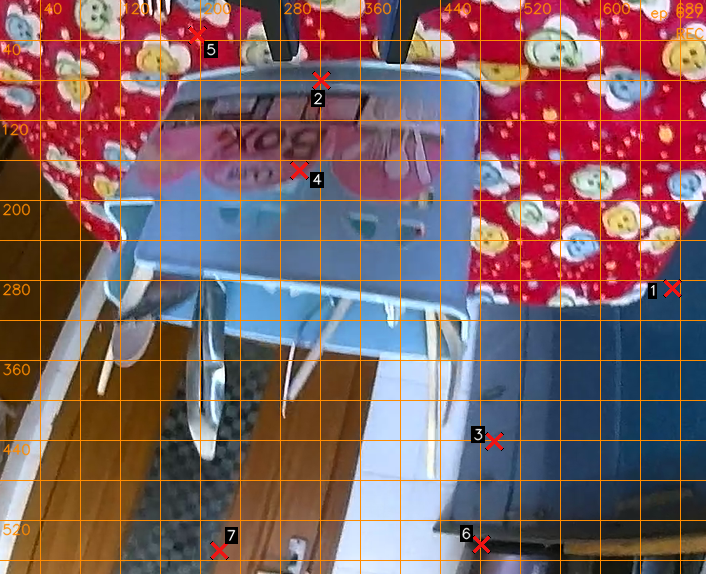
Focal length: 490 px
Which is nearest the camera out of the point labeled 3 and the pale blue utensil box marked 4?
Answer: The pale blue utensil box marked 4.
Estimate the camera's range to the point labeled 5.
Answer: Roughly 235mm.
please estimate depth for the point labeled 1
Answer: Roughly 606mm.
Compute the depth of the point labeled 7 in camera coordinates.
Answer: Roughly 1184mm.
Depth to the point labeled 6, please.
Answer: Roughly 1076mm.
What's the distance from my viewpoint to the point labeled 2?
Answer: Roughly 247mm.
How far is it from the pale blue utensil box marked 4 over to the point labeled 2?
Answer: Roughly 68mm.
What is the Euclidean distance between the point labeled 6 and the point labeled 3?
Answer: Roughly 271mm.
